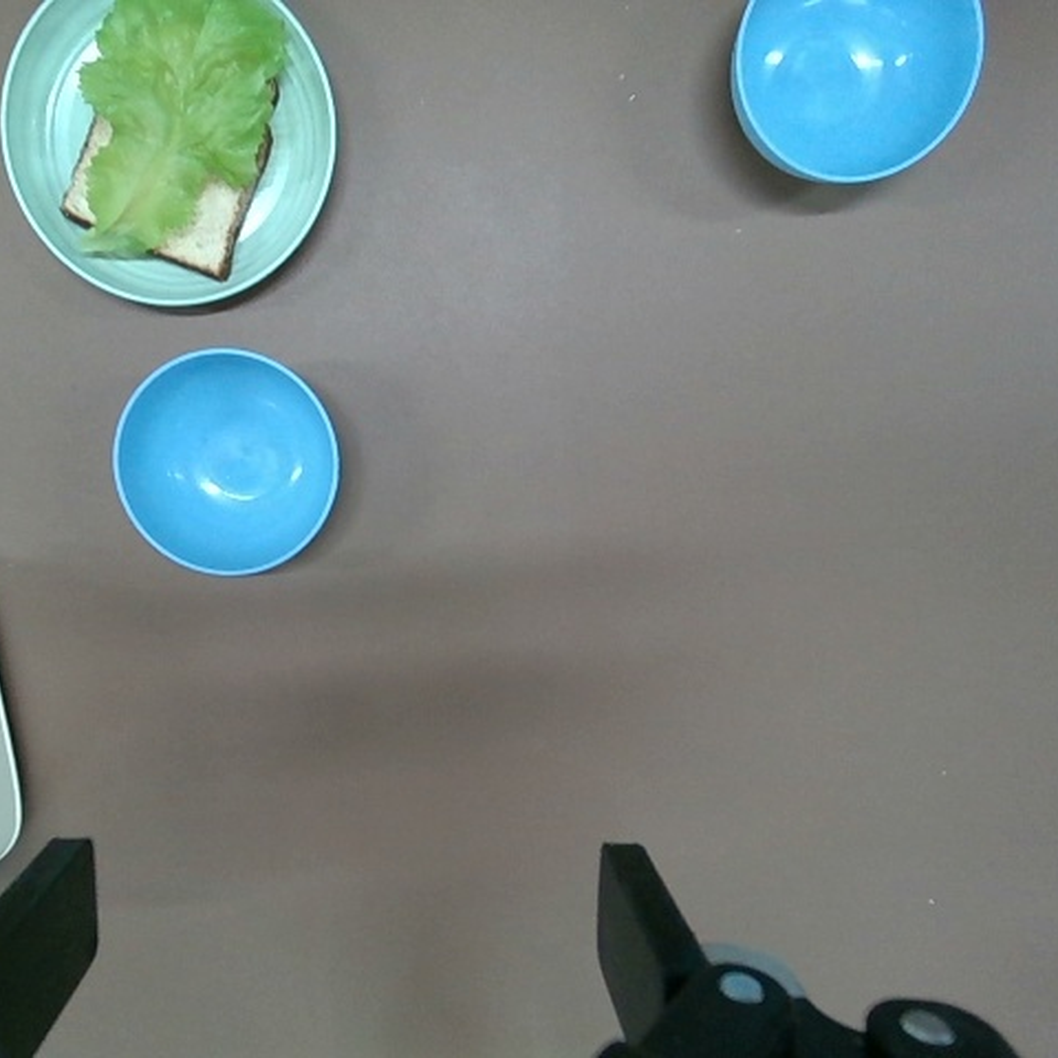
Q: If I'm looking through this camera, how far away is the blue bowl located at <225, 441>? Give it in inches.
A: Around 21.6 inches
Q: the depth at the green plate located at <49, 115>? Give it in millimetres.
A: Around 517 millimetres
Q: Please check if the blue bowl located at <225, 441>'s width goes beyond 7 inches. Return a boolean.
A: False
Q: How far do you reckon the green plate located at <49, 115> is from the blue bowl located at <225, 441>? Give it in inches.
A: Around 8.8 inches
